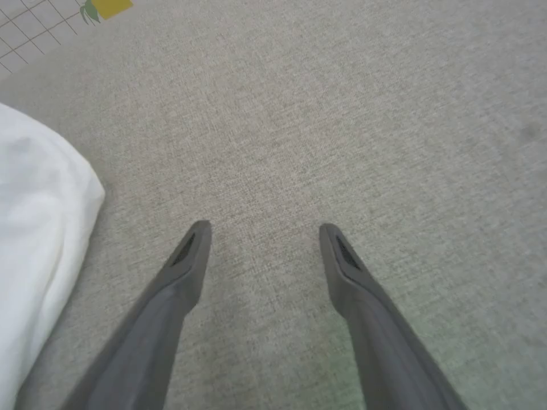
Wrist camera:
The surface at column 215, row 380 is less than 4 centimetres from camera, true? no
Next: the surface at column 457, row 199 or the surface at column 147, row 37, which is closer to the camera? surface at column 457, row 199
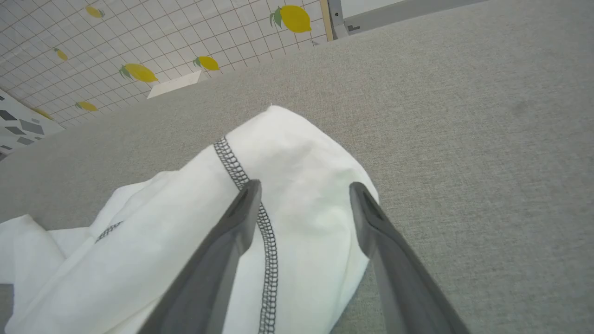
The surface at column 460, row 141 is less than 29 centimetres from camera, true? yes
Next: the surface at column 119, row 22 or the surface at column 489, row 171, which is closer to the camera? surface at column 489, row 171
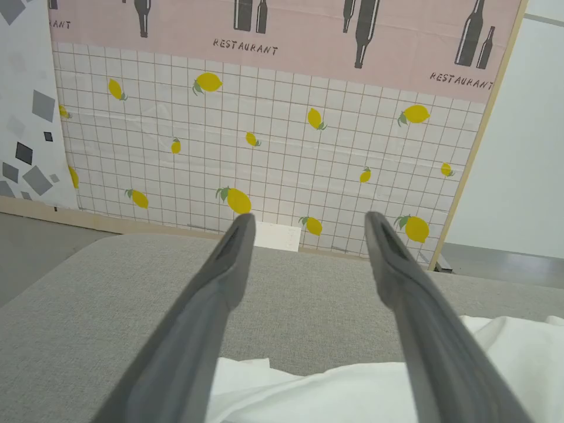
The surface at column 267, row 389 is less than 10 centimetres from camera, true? no
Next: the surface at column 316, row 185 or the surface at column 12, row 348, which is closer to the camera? surface at column 12, row 348
